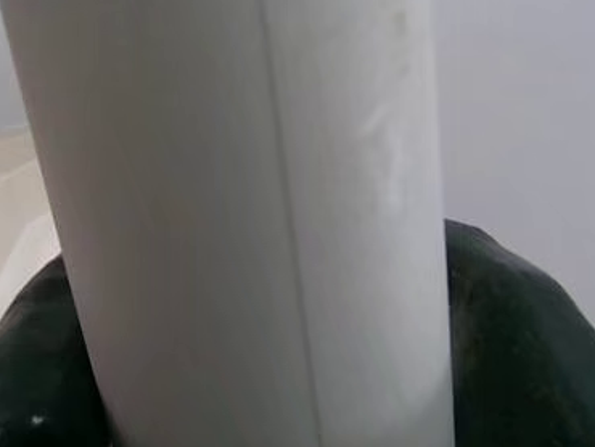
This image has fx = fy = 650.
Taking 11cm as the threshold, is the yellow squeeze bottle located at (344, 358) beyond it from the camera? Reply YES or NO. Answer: Not visible.
